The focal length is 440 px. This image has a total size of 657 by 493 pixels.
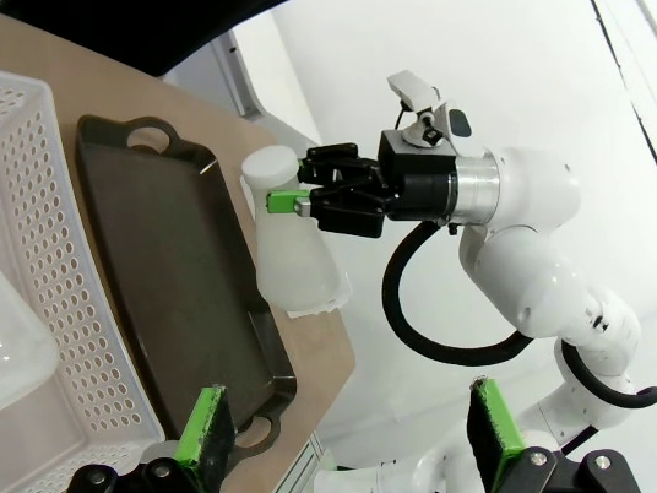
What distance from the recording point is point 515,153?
0.423 metres

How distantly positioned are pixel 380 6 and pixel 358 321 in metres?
1.222

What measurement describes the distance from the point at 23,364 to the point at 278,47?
1489 millimetres

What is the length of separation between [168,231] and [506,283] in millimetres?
383

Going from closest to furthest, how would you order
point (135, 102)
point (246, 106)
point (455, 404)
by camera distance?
1. point (135, 102)
2. point (246, 106)
3. point (455, 404)

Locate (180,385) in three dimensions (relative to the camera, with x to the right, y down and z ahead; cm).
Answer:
(-15.2, 14.2, 42.4)

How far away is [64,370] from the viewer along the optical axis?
0.293 metres

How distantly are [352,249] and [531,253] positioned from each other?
49.35 inches

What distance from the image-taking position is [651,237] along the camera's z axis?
1.378 meters

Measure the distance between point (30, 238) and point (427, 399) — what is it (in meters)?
1.677

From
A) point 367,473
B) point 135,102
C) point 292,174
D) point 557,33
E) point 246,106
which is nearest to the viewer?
point 292,174

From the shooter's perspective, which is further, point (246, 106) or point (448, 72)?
point (448, 72)

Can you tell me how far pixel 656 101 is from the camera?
4.293ft

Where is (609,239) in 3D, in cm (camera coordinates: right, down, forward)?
(104.5, -3.2, 142.5)

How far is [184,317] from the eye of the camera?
47.7 centimetres

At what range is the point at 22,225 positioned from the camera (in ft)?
0.941

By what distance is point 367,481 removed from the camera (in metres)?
0.902

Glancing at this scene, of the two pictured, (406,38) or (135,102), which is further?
(406,38)

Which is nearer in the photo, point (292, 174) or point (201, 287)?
point (292, 174)

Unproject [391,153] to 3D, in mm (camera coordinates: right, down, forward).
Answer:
(57, -85, 397)

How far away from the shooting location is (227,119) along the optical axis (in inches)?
31.66

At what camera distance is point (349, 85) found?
1.568m

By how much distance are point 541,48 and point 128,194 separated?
1532mm
